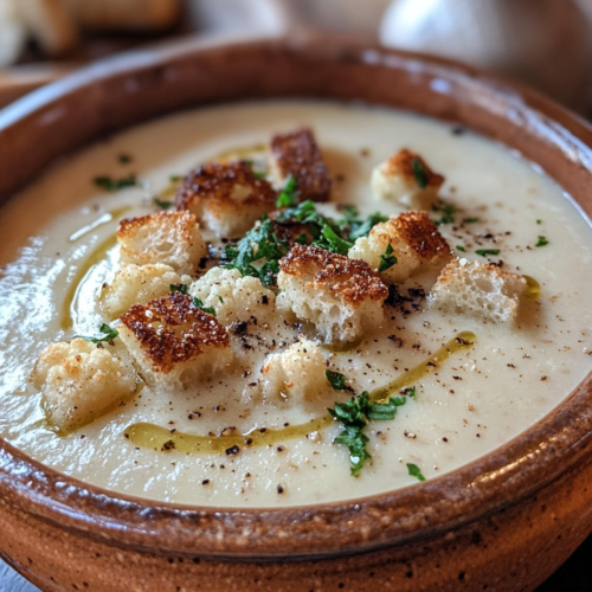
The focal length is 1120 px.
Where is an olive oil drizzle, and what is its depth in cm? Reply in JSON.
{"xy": [291, 431], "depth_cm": 24.3}
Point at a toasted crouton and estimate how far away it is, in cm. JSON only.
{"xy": [174, 341], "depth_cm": 25.0}
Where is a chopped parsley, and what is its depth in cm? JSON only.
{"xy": [359, 422], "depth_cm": 24.2}
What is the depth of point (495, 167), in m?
0.33
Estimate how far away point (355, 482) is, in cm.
23.2
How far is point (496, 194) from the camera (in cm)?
31.6
